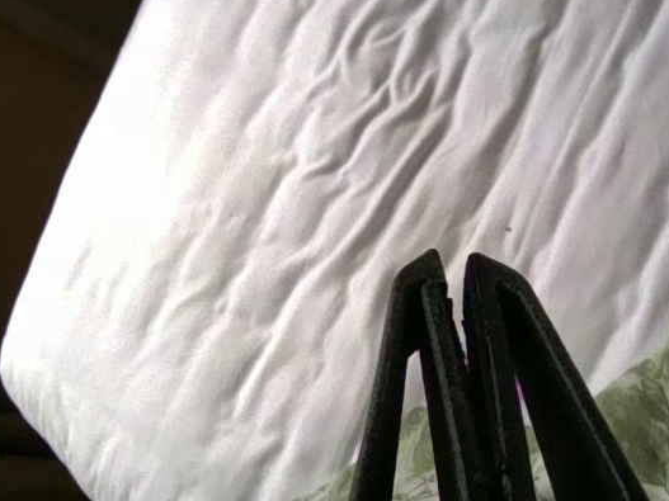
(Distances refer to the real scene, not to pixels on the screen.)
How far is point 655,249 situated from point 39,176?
1362 millimetres

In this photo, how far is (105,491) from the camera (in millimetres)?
725

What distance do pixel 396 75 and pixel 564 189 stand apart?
0.19 m

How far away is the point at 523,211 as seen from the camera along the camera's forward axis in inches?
20.09

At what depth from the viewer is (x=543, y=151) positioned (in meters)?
0.51

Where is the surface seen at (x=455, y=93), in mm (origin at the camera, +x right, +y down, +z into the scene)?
(85, -111, 580)

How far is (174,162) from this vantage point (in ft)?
2.50

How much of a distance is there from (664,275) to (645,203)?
0.05m

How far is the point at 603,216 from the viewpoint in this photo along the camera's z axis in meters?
0.47

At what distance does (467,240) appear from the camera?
1.746 ft

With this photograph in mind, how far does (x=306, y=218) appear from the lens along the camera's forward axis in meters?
0.64

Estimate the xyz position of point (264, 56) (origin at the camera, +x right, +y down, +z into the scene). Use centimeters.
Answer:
(-6.2, -17.0, 73.5)

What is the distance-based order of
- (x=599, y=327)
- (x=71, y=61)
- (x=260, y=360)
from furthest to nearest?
(x=71, y=61), (x=260, y=360), (x=599, y=327)

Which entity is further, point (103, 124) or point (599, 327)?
point (103, 124)

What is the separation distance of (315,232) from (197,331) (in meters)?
0.14

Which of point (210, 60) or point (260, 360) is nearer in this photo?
point (260, 360)

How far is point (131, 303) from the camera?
2.468 feet

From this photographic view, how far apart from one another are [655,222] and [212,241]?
383mm

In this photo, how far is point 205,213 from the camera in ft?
2.35

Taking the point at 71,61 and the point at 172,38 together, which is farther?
the point at 71,61

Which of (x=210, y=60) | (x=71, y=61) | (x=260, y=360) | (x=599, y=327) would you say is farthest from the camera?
(x=71, y=61)

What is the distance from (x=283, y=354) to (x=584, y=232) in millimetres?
247

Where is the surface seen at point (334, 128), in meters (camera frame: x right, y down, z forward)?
(0.000, -0.095, 0.651)
